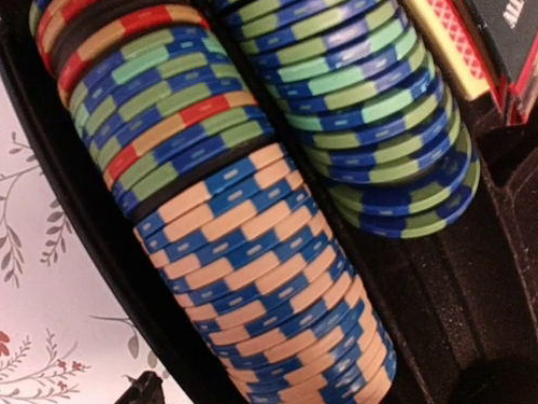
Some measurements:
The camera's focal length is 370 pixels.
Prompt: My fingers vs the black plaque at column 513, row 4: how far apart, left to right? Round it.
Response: Right 7 cm.

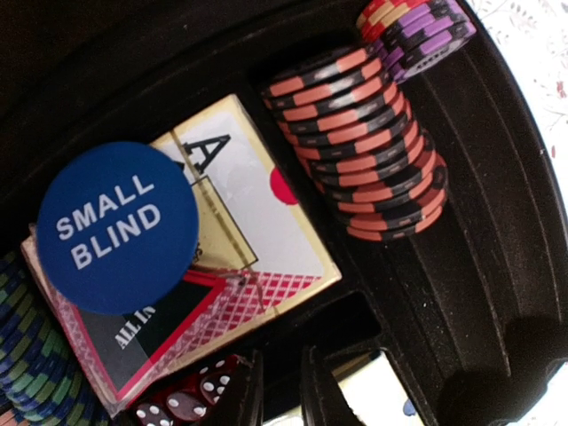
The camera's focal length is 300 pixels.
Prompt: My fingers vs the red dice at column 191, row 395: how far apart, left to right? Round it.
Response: Left 3 cm.

